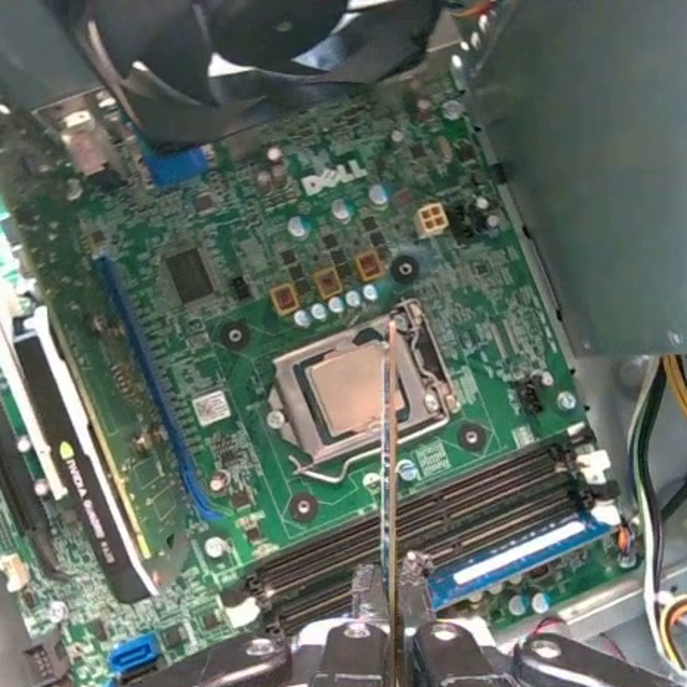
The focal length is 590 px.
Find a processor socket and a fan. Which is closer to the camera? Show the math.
Processor socket: at (327, 390), depth ≈ 23.5 cm
Fan: at (198, 70), depth ≈ 16.2 cm
Depths: 16.2 < 23.5
Closer to the camera: fan
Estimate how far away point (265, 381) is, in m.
0.240
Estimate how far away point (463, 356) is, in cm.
24.6
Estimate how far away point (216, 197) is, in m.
0.239
